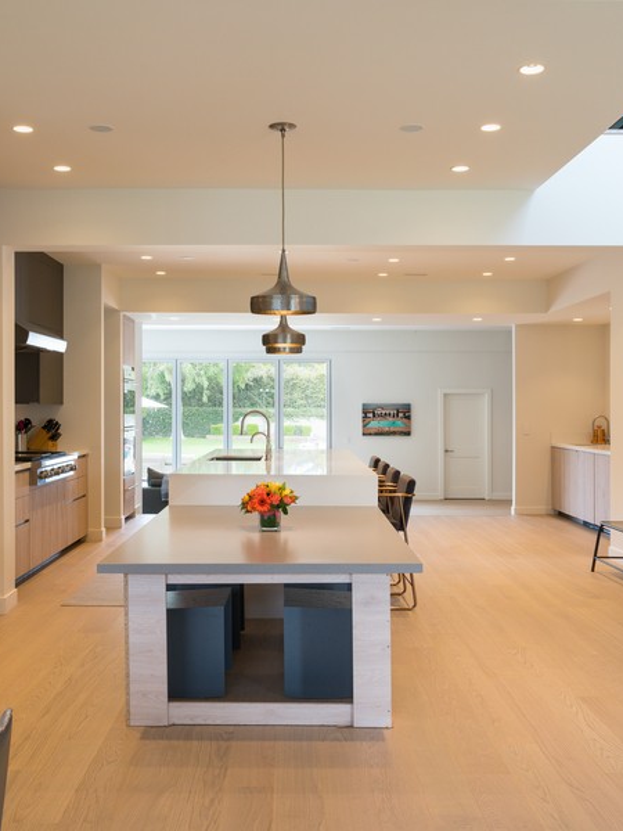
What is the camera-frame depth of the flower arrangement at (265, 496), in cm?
392.8
